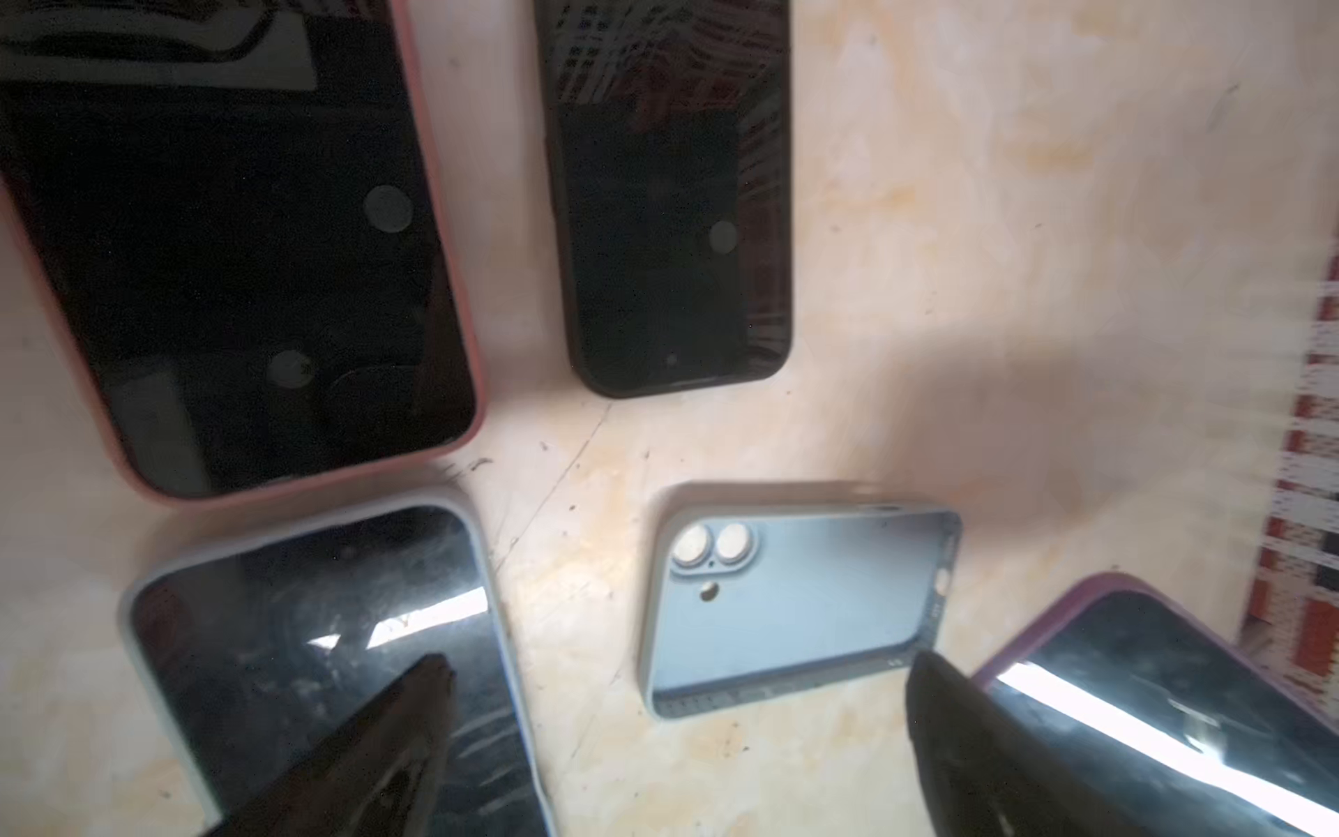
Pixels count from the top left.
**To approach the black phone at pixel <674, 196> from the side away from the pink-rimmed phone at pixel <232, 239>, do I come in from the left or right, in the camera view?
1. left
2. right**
2

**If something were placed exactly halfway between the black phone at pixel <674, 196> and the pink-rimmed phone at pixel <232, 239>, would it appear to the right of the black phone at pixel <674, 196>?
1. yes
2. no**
2

